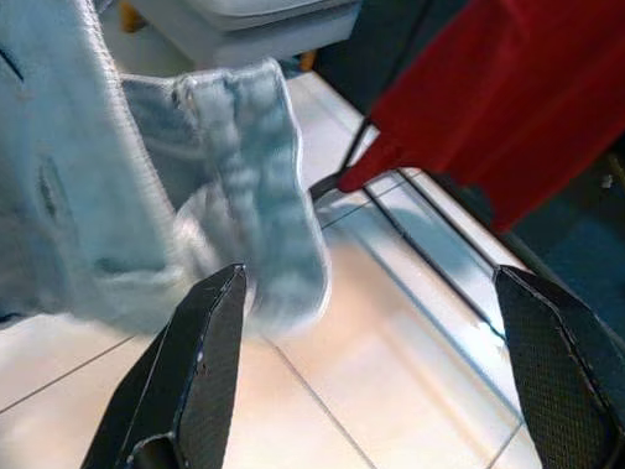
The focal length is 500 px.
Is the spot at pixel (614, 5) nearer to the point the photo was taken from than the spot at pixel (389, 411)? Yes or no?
Yes.

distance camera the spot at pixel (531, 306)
9.4 cm.

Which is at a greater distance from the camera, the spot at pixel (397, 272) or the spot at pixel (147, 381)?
The spot at pixel (397, 272).

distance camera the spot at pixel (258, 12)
91.8 cm.

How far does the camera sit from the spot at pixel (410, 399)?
88.7 cm.

